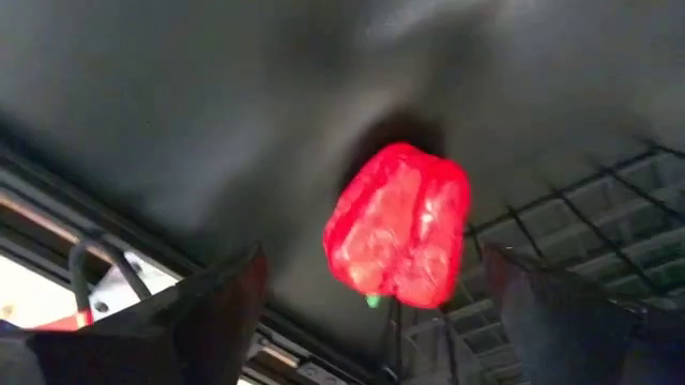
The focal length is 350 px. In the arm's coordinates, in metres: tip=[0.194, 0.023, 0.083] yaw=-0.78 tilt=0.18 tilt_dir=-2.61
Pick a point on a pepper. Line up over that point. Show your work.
Pepper: at (393, 231)
Spot straight below the gripper: (374, 175)
Error right in the picture ≈ 0.009 m
Error up in the picture ≈ -0.021 m
Picture right, in the arm's axes = (cos(yaw), sin(yaw)) = (cos(-0.78), sin(-0.78)) = (0.711, -0.703)
Picture up, in the arm's axes = (-sin(yaw), cos(yaw)) = (0.703, 0.711)
Move = error right × picture right + error up × picture up = 0.009 × (0.711, -0.703) + (-0.021) × (0.703, 0.711) = (-0.008, -0.021) m
Target = tip + move = (0.194, 0.023) + (-0.008, -0.021) = (0.186, 0.002) m
Length of the move = √((-0.008)² + (-0.021)²) = 0.022 m
Lined up to begin with (within 0.02 m)? 0.022 ≥ 0.02, so no
